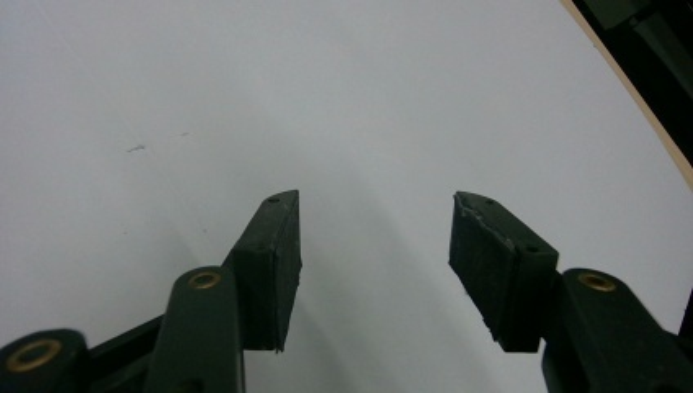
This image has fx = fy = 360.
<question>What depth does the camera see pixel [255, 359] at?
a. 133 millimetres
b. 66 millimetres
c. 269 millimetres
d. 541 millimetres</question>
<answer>a</answer>
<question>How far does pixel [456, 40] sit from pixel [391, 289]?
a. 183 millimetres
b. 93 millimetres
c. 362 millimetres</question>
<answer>a</answer>
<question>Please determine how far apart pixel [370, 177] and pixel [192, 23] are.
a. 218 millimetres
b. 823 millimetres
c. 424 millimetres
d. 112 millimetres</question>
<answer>d</answer>
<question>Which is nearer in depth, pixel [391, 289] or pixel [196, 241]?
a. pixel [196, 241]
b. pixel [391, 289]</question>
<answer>a</answer>
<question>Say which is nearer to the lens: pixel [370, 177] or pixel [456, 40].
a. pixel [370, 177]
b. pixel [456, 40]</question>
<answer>a</answer>
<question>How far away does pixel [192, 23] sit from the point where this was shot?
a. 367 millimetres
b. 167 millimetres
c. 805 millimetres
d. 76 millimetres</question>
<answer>b</answer>
